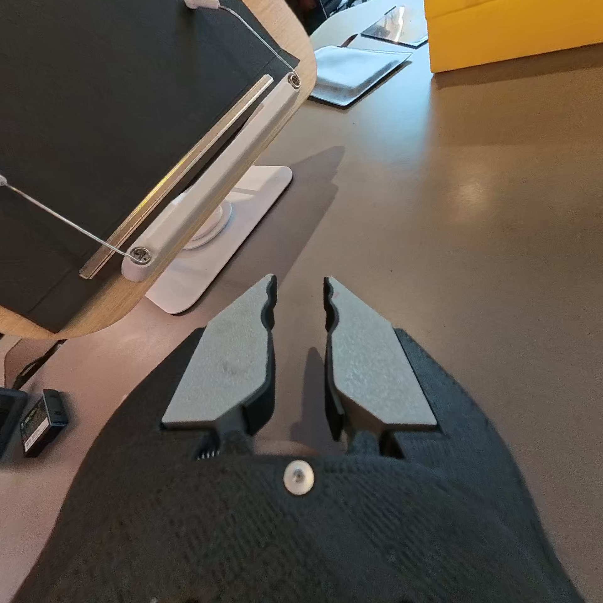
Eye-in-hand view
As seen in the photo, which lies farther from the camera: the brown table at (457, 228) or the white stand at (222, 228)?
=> white stand
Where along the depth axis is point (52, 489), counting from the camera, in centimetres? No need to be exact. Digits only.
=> 21
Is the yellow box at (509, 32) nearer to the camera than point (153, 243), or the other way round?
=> point (153, 243)
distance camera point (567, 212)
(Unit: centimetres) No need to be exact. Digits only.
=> 16
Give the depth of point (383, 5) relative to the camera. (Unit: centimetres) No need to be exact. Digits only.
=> 49
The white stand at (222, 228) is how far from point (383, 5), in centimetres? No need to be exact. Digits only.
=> 58
